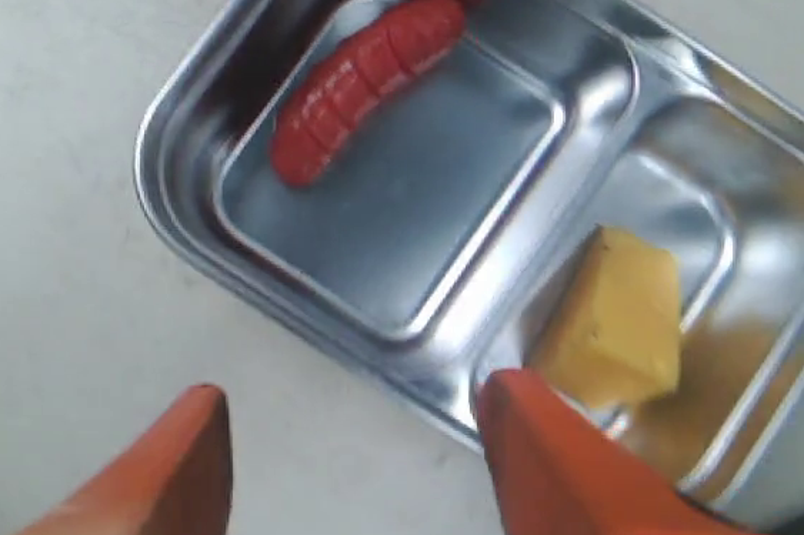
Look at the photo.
would the cheese at pixel <610, 343> be more than 2cm across
(Y/N) Y
How far back from the lens is the cheese at pixel <610, 343>? Reply in plain English. 23.2cm.
Guess the length of the cheese at pixel <610, 343>. Reply in plain English. I'd guess 6.2cm.
